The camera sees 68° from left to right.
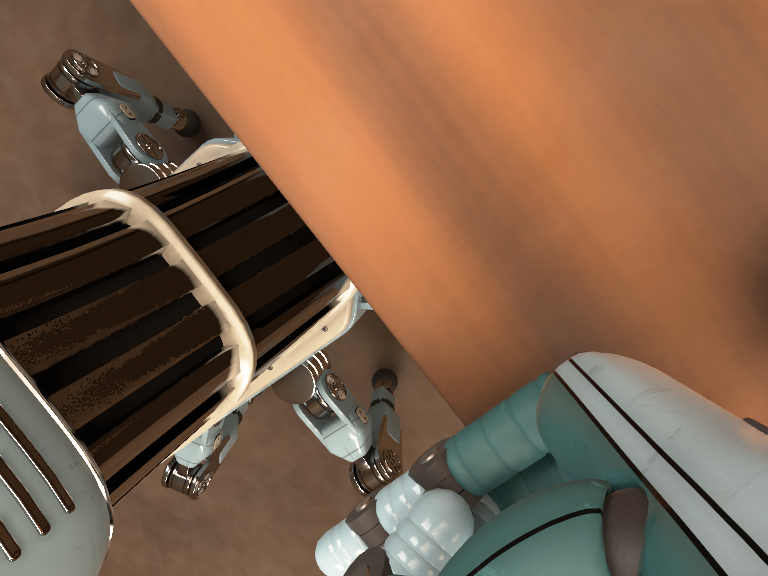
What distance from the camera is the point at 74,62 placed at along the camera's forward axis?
0.748 meters

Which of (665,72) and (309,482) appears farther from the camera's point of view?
(309,482)

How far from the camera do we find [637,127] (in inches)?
4.80

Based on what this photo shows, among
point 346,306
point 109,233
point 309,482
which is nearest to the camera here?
point 109,233

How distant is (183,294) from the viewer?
1.625 feet

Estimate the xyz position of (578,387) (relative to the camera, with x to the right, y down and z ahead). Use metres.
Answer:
(0.035, 0.018, 0.103)

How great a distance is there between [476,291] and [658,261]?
41 mm

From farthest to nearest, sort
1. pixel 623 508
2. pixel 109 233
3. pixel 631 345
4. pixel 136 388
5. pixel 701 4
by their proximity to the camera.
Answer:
pixel 109 233, pixel 136 388, pixel 631 345, pixel 701 4, pixel 623 508

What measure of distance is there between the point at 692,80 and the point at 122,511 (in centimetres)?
143.1

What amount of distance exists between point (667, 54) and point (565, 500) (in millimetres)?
93

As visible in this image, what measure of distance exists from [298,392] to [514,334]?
26.68 inches

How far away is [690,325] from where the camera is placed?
0.427 feet

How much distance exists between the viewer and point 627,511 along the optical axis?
7.3 cm

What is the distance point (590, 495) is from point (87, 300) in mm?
458

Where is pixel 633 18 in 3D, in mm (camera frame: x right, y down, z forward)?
(51, -55, 117)

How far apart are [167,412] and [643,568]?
43.2 cm

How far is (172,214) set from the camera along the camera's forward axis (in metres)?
0.533

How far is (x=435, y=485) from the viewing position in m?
0.124

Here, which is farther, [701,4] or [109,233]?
[109,233]

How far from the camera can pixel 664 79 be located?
11.8cm

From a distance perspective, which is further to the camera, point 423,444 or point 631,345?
point 423,444

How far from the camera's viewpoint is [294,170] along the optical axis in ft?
0.464

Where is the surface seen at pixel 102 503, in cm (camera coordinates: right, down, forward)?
(-16.0, 12.3, 32.4)
